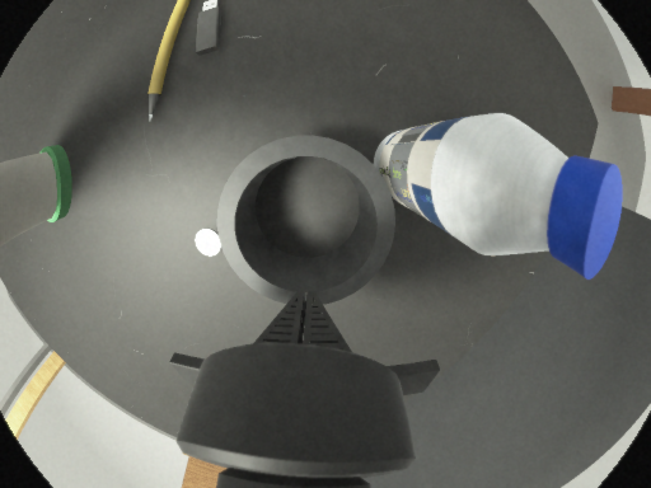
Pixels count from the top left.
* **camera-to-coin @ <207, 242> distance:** 16.3 cm
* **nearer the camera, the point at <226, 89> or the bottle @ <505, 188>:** the bottle @ <505, 188>
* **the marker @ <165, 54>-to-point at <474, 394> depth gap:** 25.2 cm
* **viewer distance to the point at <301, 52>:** 11.8 cm
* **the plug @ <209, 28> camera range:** 9.5 cm
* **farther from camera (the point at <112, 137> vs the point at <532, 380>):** the point at <532, 380>
